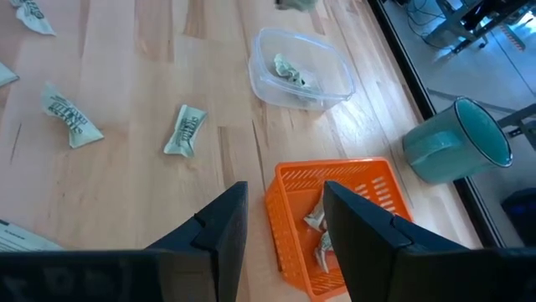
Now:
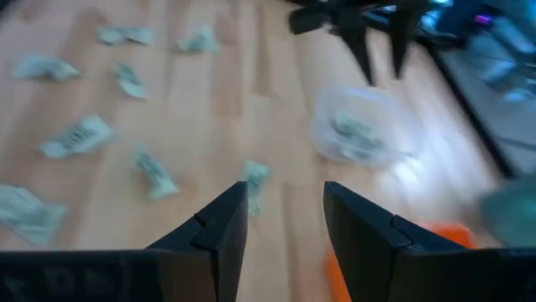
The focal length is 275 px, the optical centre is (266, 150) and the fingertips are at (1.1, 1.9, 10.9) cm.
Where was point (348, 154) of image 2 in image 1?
[286, 98]
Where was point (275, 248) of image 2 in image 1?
[214, 189]
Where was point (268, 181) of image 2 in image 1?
[204, 124]
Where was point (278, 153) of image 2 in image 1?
[214, 97]
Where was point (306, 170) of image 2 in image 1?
[243, 113]
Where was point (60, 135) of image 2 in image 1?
out of view
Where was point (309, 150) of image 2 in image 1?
[246, 94]
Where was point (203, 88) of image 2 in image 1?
[127, 27]
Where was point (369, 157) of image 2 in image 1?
[306, 100]
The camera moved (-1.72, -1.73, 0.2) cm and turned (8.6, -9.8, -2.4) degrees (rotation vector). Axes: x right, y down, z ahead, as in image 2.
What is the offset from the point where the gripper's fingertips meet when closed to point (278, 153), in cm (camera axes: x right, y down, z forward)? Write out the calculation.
In image 1: (214, 97)
Lens distortion: small
With the camera's turn undone = (214, 97) rotated by (-8.6, 9.8, 2.4) degrees = (264, 138)
Shift in y = 138 − 153 = -15 px
Pixels from centre = 138 − 150 = -12 px
Depth = (focal length × move down − pixels from centre × move ahead) / shift = (275 × (-1.73) − (-12) × 0.2) / (-15) = (-475.75 − (-2.4)) / (-15) = -473.35 / (-15) = 31.6 cm
Right of the camera = (x − centre x) × depth / focal length = (278 − 266) × 31.6 / 275 = 1.4 cm
Down from the camera = (y − centre y) × depth / focal length = (153 − 150) × 31.6 / 275 = 0.3 cm
Offset = (right, down, depth) − fingertips = (1.4, 0.3, 31.6) − (1.1, 1.9, 10.9) = (0.3, -1.6, 20.7) cm
If I closed now, would that point be between the fingertips? no
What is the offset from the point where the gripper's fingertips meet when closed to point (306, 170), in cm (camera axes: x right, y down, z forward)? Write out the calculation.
In image 1: (243, 113)
Lens distortion: small
With the camera's turn undone = (243, 113) rotated by (-8.6, 9.8, 2.4) degrees = (291, 155)
Shift in x = 291 − 306 = -15 px
Pixels from centre = 291 − 266 = 25 px
Depth = (focal length × move right − pixels from centre × move ahead) / shift = (275 × (-1.72) − 25 × 0.2) / (-15) = (-473 − 5) / (-15) = -478 / (-15) = 31.9 cm
Right of the camera = (x − centre x) × depth / focal length = (306 − 266) × 31.9 / 275 = 4.6 cm
Down from the camera = (y − centre y) × depth / focal length = (170 − 150) × 31.9 / 275 = 2.3 cm
Offset = (right, down, depth) − fingertips = (4.6, 2.3, 31.9) − (1.1, 1.9, 10.9) = (3.5, 0.4, 21.0) cm
If I closed now, would that point be between the fingertips? no
